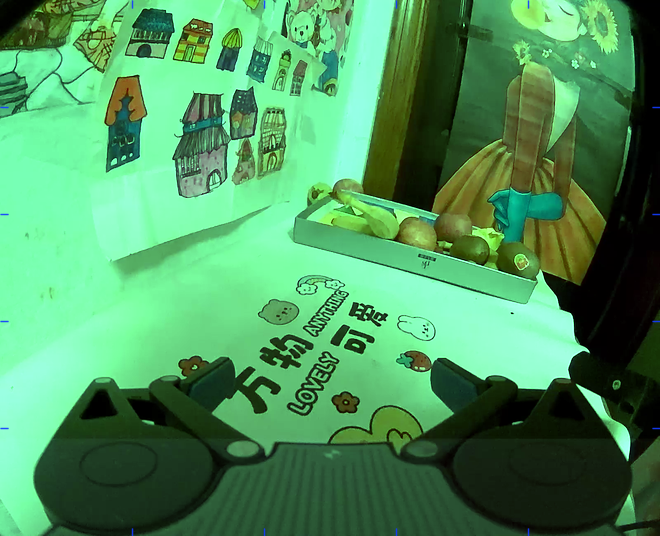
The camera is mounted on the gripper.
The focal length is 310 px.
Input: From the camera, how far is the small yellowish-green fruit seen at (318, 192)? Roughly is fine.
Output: ~23 inches
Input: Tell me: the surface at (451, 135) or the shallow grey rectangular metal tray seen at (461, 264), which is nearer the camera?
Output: The shallow grey rectangular metal tray seen at (461, 264)
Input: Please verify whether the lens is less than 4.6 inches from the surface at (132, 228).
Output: No
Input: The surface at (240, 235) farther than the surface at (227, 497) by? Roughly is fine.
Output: ~14 inches
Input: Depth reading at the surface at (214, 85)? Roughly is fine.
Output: ~10 inches
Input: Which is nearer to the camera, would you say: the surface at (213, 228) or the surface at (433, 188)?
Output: The surface at (213, 228)
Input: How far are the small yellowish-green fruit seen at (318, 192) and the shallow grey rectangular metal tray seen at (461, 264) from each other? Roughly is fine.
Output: ~13 inches
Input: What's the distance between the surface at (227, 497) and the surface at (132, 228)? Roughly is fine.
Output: ~10 inches
